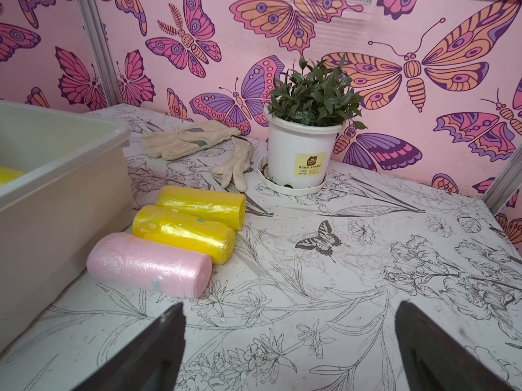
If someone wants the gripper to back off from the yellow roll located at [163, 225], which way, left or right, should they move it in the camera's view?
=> Right.
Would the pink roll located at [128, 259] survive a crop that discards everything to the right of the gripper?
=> Yes.
